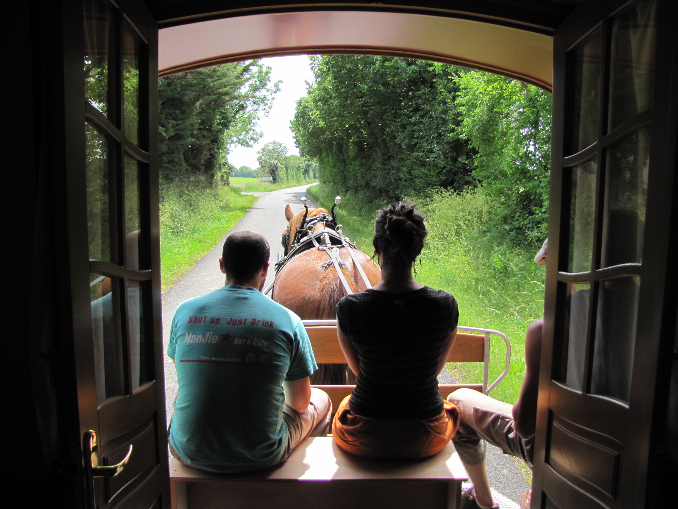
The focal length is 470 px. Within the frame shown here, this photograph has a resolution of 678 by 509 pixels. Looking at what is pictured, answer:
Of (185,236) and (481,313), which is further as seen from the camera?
(185,236)

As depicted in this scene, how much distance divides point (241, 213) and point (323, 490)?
63.4 ft

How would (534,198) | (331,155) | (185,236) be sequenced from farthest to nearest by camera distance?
(331,155) > (185,236) > (534,198)

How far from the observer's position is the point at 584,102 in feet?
5.70

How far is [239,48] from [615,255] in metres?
1.98

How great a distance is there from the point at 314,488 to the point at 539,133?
845cm

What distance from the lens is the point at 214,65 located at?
274 centimetres

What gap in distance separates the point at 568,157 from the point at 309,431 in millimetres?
1662

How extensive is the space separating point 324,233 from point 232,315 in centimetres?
257

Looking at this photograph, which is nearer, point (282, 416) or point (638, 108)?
point (638, 108)

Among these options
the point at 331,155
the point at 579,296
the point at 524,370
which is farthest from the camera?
the point at 331,155

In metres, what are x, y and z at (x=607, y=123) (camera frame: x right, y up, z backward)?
(0.91, 0.44, -1.58)

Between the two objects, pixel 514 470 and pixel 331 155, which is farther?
pixel 331 155

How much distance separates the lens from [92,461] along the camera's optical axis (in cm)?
123

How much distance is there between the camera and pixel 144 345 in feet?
5.70

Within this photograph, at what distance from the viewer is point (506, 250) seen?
9164 mm

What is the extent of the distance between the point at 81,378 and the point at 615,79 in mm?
1862

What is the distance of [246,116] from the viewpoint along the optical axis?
88.6ft

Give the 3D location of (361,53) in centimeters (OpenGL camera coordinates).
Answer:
(13, 113, -262)

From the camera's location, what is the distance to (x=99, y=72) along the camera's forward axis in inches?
55.8

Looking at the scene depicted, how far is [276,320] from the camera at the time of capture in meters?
1.90

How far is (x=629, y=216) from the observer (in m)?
1.49

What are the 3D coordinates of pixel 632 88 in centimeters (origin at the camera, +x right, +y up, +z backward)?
(93, 53, -148)
